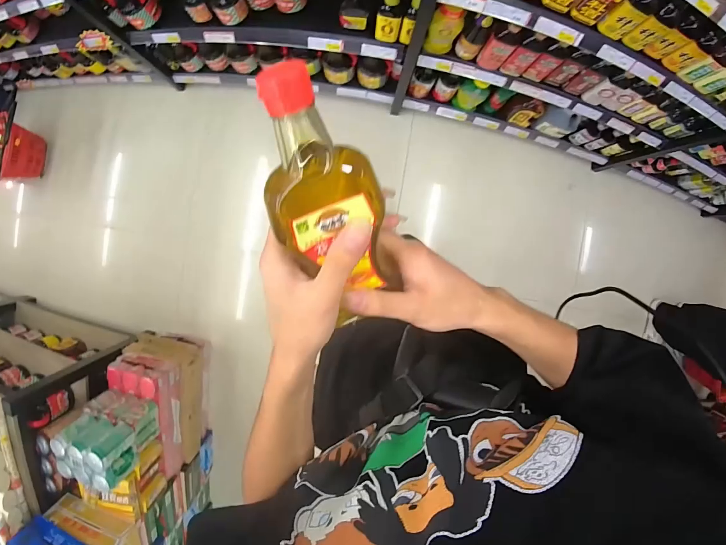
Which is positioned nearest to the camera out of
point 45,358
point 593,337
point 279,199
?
point 279,199

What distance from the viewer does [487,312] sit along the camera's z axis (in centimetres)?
34.0

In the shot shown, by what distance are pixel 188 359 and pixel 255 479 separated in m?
0.912

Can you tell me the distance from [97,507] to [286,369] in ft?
3.271

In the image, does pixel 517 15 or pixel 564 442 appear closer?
pixel 564 442

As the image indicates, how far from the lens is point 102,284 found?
147.9 centimetres

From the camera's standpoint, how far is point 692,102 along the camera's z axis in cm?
61.9

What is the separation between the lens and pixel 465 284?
1.118 ft

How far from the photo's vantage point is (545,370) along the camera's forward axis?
1.189 feet

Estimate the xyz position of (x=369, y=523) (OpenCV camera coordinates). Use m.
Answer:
(0.006, 0.189, 0.252)

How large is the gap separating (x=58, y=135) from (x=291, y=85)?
1.798 meters

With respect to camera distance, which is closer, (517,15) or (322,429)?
(322,429)

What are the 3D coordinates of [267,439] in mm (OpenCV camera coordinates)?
(-92, 161, 346)

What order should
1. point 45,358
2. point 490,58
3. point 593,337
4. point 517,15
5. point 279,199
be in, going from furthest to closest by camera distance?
1. point 45,358
2. point 490,58
3. point 517,15
4. point 593,337
5. point 279,199

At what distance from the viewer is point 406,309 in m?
0.323

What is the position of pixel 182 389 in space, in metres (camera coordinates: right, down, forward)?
(-0.574, 0.373, 1.120)

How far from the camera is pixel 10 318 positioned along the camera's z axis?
111.5 centimetres

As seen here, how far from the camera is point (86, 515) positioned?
71.9cm

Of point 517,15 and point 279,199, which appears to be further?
point 517,15

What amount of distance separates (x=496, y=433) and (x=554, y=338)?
11.1cm

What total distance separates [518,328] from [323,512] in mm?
245

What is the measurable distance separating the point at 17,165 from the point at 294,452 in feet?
5.262

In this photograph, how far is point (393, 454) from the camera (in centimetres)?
33.9
